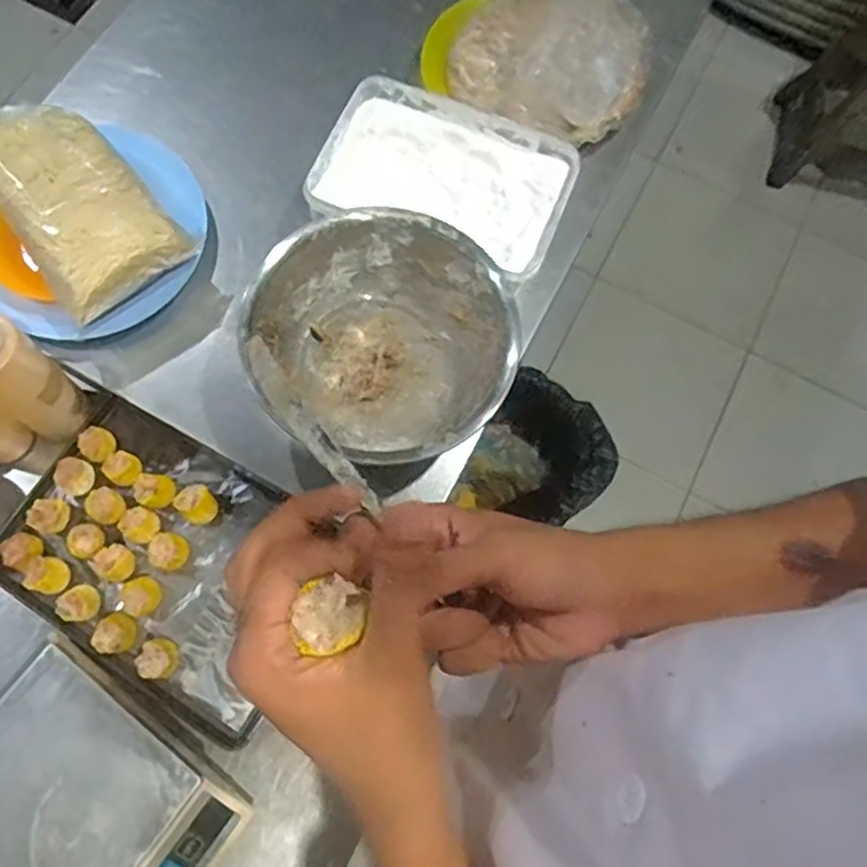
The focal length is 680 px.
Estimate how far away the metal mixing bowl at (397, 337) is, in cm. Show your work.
Opposite edges: (237, 335), (522, 337)
Physical span ≈ 25.9 cm
Apparent span = √((522 − 237)² + (337 − 335)²) = 285 px
Depth = focal length × physical span ÷ apparent span = 680 × 25.9 ÷ 285 = 61.8 cm
